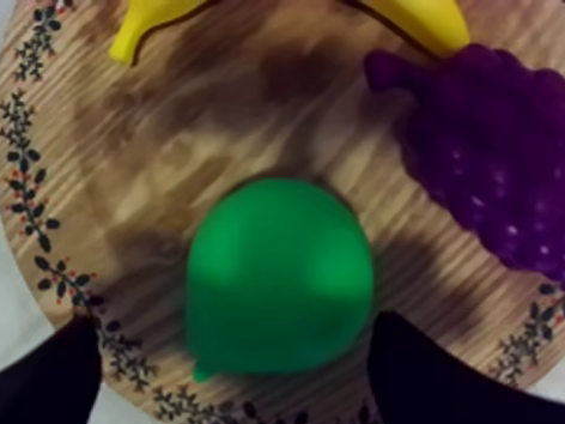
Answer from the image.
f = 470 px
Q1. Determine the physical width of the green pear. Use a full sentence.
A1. Measured across, the green pear comes to 5.9 centimetres.

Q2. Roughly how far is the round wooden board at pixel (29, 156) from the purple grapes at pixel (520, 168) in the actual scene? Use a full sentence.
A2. The 3D distance between the round wooden board and the purple grapes comes to 19.7 centimetres.

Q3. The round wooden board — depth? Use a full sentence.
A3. The round wooden board has a depth from the camera of 19.4 centimetres.

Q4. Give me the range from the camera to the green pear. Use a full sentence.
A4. The distance between the lens and the green pear is 13.4 centimetres.

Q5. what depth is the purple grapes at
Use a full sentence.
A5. The z-distance from the camera to the purple grapes is 12.6 centimetres.

